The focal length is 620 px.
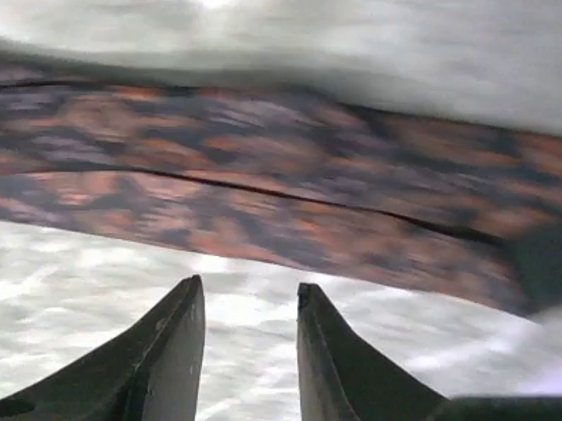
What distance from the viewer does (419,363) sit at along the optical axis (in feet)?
0.883

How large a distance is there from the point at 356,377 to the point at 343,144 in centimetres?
9.8

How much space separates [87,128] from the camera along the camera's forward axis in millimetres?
171

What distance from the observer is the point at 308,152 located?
17.6 cm

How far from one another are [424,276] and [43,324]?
16.0cm

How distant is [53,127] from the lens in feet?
0.559

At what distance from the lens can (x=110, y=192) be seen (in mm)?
189

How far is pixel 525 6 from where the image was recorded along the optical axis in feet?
0.469

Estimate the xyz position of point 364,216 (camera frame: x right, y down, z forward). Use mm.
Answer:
(26, 2, 195)

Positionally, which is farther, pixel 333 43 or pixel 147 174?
pixel 147 174

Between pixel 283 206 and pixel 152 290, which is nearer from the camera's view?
pixel 283 206

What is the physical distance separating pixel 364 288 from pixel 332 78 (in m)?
0.094

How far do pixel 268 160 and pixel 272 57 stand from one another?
33 millimetres

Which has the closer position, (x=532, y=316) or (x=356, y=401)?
(x=356, y=401)

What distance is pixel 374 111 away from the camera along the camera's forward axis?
167mm

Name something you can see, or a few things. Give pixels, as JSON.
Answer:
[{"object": "tie", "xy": [226, 181]}]

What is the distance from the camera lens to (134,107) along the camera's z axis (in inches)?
6.54

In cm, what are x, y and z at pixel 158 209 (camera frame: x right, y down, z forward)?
(-3.9, 0.0, 19.5)
